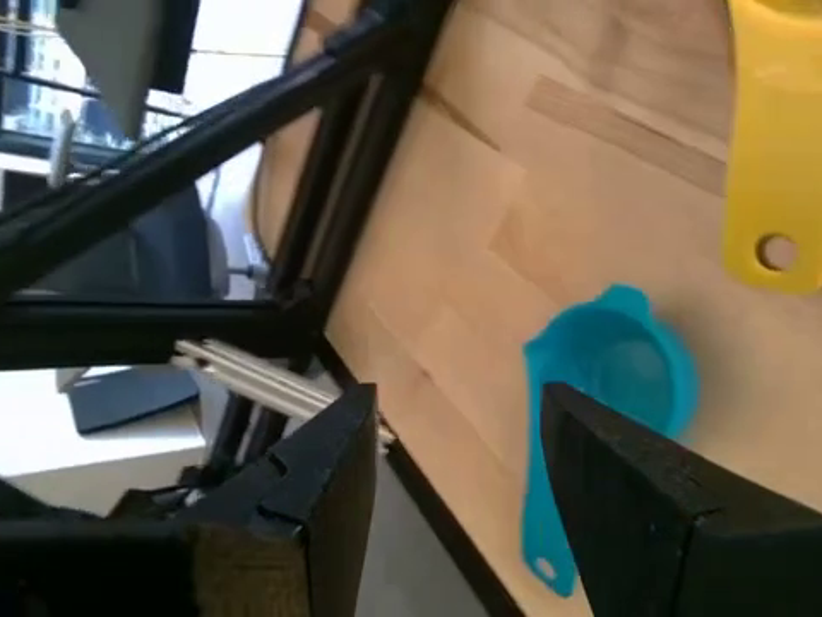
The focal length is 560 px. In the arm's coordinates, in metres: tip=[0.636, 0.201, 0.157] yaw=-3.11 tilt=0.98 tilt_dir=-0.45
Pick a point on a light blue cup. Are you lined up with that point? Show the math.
Light blue cup: at (605, 350)
Where the gripper would land if it went straight down: (774, 371)
Error right in the image ≈ -0.053 m
Error up in the image ≈ 0.007 m
Image right, in the arm's axes = (cos(yaw), sin(yaw)) = (cos(-3.11), sin(-3.11)) = (-1.000, -0.032)
Image up, in the arm's axes = (-sin(yaw), cos(yaw)) = (0.032, -1.000)
Move = error right × image right + error up × image up = -0.053 × (-1.000, -0.032) + 0.007 × (0.032, -1.000) = (0.053, -0.005) m
New position = tip + move = (0.636, 0.201) + (0.053, -0.005) = (0.689, 0.196) m
Distance to move = √(0.053² + (-0.005)²) = 0.053 m
Lined up (within 0.02 m)? 0.053 ≥ 0.02, so no
